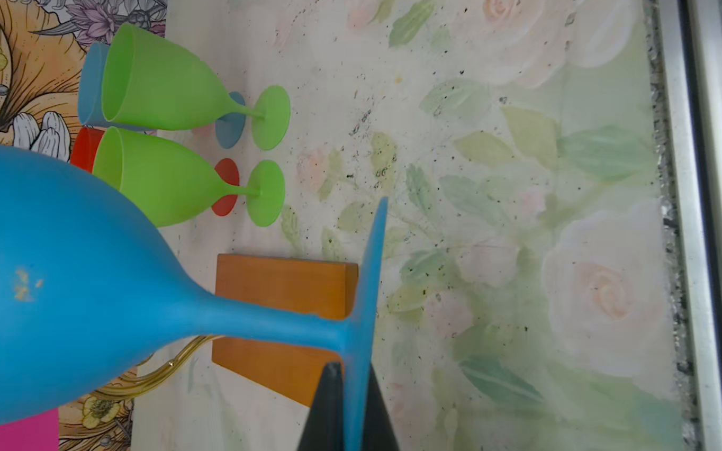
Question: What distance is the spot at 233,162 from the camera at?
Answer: 0.47 m

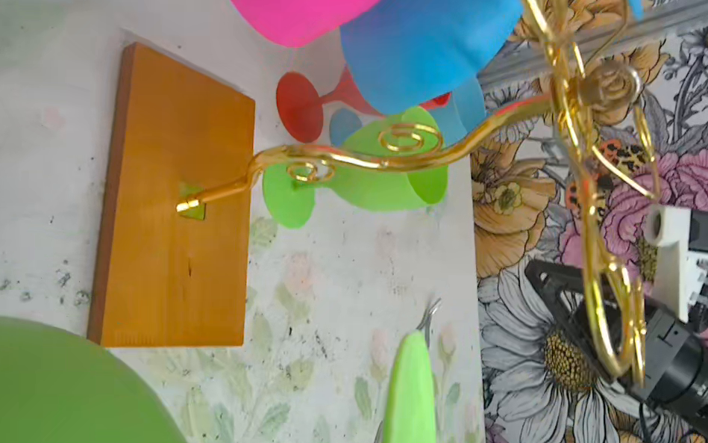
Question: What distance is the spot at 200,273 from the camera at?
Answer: 0.41 m

